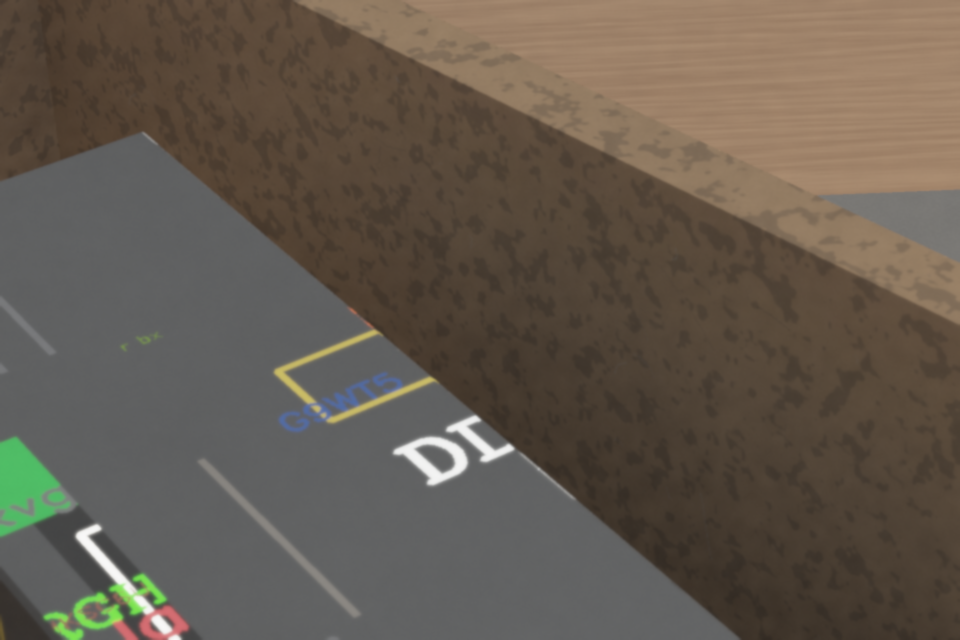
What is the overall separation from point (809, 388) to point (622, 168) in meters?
0.04

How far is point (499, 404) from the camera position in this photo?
18.08 inches

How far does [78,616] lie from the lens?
0.33 metres

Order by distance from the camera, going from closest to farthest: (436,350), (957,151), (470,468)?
(470,468), (436,350), (957,151)

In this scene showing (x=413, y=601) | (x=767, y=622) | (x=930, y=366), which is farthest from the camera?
(x=767, y=622)

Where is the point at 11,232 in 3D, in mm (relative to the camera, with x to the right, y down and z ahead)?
(-69, -13, 404)

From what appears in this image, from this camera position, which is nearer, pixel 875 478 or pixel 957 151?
pixel 875 478

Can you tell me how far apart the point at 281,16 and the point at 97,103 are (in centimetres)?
7.0

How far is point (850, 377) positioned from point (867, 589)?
0.119 ft

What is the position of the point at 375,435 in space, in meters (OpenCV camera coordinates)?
(-0.014, 0.015, 0.360)

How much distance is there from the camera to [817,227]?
392 millimetres

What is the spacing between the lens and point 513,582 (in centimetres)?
33.4

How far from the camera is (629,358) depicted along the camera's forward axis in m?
0.43

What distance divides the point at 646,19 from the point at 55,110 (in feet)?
7.46

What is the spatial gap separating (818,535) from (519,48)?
234.1 cm

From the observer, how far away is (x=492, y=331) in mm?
452

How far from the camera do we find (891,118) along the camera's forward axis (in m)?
2.59

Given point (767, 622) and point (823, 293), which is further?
point (767, 622)

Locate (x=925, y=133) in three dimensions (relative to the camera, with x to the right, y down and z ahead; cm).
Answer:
(41.4, -17.3, 257.0)

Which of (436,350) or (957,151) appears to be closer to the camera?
(436,350)

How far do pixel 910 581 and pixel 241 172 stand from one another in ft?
0.50

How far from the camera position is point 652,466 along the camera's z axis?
0.43 meters

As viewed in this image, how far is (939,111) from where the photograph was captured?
2602mm
